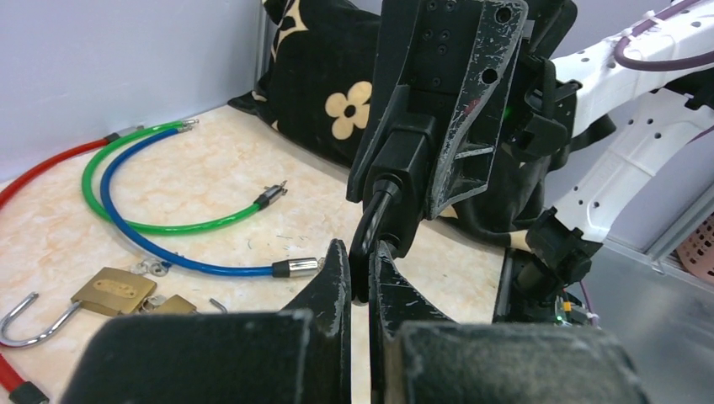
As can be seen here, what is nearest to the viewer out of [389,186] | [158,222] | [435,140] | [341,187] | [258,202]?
[389,186]

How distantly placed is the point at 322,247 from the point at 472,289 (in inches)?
9.66

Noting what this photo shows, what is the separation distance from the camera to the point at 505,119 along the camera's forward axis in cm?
30.5

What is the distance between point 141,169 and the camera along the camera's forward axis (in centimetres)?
60.9

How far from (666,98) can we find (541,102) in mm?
219

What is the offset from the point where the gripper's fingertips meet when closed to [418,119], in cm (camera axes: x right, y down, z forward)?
(2.7, -5.9, 2.5)

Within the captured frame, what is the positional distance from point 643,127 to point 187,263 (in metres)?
0.582

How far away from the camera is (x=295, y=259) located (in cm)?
50.5

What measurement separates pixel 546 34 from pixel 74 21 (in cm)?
64.8

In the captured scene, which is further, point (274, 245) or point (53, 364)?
point (274, 245)

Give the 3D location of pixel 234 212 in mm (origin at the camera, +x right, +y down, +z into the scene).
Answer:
(-205, 17, 581)

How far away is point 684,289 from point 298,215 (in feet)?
2.486

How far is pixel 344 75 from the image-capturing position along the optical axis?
674 millimetres

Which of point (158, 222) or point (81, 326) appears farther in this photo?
point (158, 222)

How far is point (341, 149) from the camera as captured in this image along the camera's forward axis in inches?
28.22

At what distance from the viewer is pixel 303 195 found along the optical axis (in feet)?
2.164

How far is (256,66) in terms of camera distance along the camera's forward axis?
94.3 centimetres

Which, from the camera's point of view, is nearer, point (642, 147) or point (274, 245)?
point (642, 147)

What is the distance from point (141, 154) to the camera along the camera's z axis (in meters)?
0.642

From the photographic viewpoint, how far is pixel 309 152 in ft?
2.583

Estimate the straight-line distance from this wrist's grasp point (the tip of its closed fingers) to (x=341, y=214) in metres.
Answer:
0.496

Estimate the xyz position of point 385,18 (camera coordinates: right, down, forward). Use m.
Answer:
(0.013, -0.103, 0.203)

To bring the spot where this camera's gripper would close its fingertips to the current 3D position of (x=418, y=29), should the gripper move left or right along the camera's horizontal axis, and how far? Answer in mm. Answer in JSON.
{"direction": "right", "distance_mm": 32}

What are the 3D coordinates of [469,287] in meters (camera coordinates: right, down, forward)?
(0.168, 0.135, 0.574)

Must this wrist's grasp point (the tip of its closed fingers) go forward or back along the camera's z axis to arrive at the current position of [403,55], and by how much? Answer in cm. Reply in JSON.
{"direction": "forward", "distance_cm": 4.7}

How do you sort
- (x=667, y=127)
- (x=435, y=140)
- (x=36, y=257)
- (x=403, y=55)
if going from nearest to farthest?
1. (x=435, y=140)
2. (x=403, y=55)
3. (x=667, y=127)
4. (x=36, y=257)

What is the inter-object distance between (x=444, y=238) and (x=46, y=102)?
68.0 centimetres
